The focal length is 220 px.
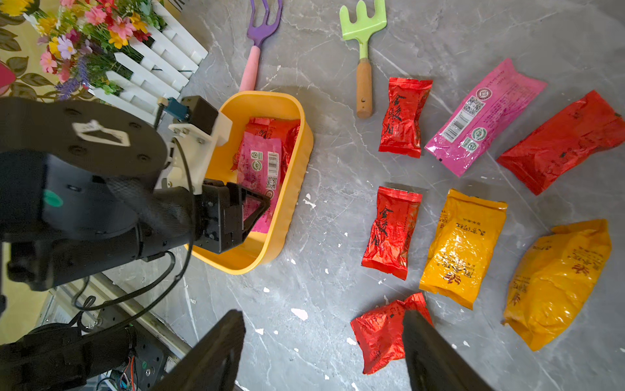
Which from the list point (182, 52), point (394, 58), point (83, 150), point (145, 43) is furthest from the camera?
point (182, 52)

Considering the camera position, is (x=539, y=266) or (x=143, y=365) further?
(x=143, y=365)

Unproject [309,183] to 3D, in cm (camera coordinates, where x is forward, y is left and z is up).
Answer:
(35.0, 1.3, 2.0)

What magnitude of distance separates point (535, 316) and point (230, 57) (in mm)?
609

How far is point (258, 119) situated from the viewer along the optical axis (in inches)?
15.20

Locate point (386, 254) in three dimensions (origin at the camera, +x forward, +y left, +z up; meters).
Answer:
(0.266, -0.084, -0.065)

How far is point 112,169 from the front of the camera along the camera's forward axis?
0.407 ft

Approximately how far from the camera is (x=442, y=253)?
9.44 inches

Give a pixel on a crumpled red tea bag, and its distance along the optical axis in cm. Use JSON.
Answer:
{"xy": [378, 335], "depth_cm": 25.0}

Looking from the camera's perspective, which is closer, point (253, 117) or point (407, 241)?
point (407, 241)

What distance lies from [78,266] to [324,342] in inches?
10.43

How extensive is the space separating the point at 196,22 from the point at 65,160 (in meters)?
0.61

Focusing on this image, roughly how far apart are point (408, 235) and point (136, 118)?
277 millimetres

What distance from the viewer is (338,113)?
35.8cm

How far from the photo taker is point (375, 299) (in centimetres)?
28.4

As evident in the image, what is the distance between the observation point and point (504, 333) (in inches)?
9.27

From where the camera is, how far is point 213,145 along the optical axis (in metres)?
0.24

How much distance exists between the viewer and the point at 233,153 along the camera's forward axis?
1.287 ft
